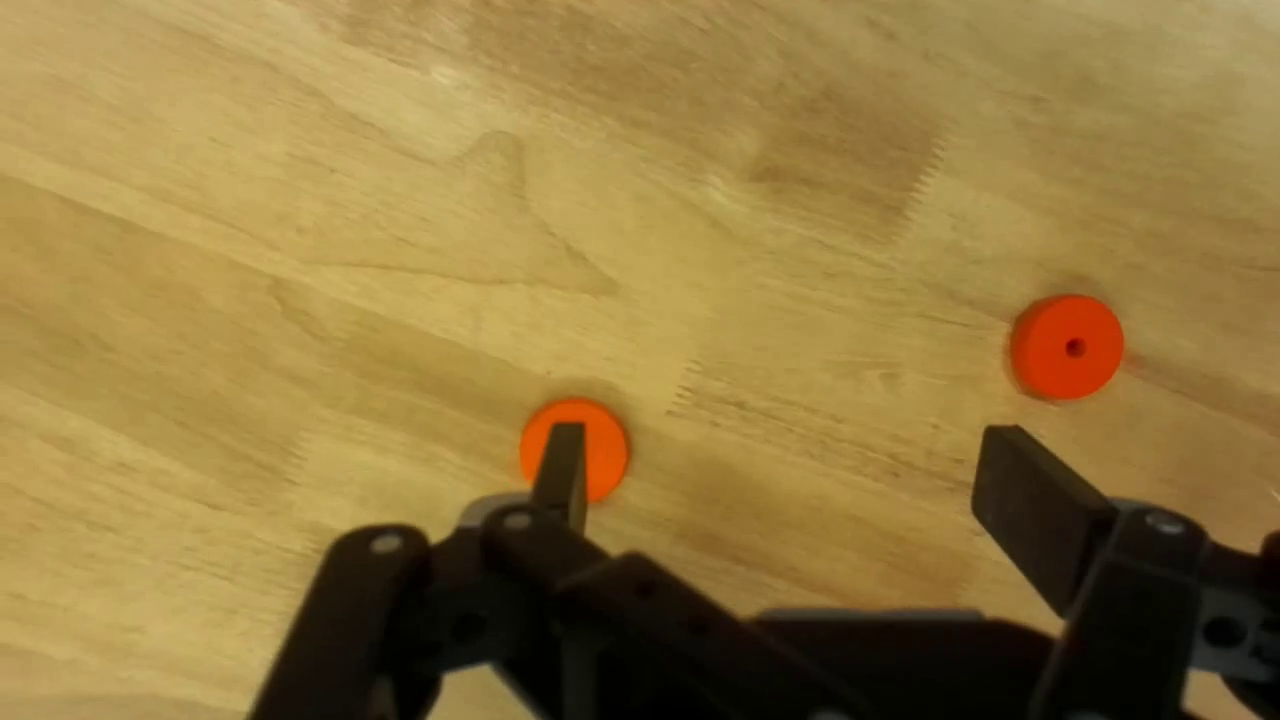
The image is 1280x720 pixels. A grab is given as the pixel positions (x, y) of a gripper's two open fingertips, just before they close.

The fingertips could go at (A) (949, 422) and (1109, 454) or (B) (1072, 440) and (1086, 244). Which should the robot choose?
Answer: B

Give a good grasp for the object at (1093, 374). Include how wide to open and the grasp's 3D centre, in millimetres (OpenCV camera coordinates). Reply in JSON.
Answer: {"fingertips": [[1036, 424], [1083, 265]], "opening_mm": 58, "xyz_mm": [149, -6, 263]}

